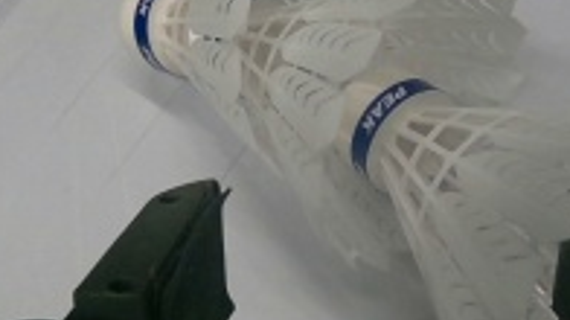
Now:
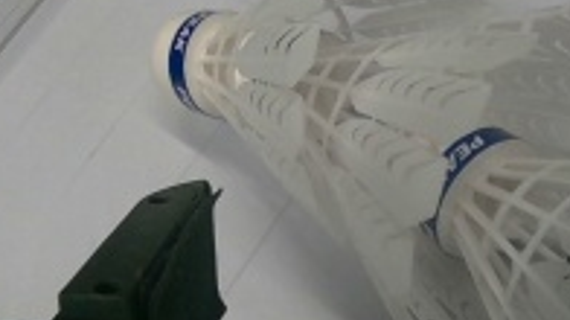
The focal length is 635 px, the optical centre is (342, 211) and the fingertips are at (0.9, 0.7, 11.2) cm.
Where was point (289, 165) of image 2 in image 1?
[232, 109]
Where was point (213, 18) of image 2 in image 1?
out of view
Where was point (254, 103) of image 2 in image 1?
[205, 57]
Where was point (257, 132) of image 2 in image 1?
[208, 83]
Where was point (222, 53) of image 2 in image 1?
[179, 16]
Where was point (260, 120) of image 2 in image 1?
[209, 72]
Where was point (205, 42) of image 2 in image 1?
[166, 6]
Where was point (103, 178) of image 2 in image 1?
[76, 133]
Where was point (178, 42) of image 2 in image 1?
[142, 7]
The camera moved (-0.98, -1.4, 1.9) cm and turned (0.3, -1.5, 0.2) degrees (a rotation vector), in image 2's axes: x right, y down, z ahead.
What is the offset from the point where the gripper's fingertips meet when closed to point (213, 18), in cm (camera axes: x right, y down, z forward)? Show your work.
Match in image 1: out of view, so can't triangulate
Depth by eye ≈ 15.0 cm
Right of the camera = (x - centre x) · depth / focal length = (213 - 342) · 15.0 / 635 = -3.0 cm
Down from the camera = (y - centre y) · depth / focal length = (18 - 211) · 15.0 / 635 = -4.6 cm
Offset = (right, down, depth) - fingertips = (-3.0, -4.6, 15.0) - (0.9, 0.7, 11.2) = (-3.9, -5.3, 3.8) cm
Between the fingers? no
